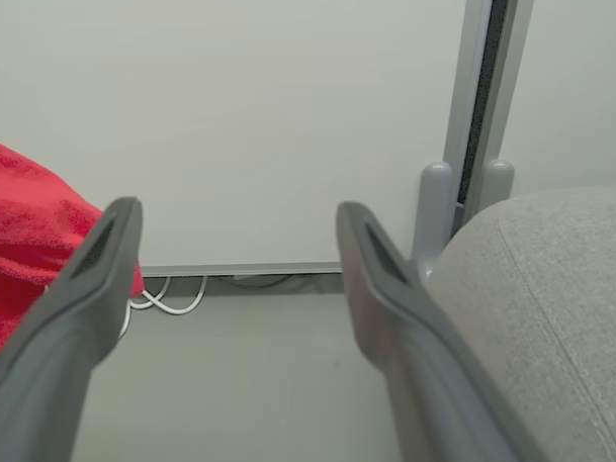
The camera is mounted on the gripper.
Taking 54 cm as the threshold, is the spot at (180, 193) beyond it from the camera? yes
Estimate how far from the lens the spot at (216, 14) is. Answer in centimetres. Close to 55.1 cm.
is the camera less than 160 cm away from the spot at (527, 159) yes
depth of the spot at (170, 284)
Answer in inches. That's 33.0 in.
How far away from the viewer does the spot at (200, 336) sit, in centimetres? Roughly 74.9 cm from the viewpoint.
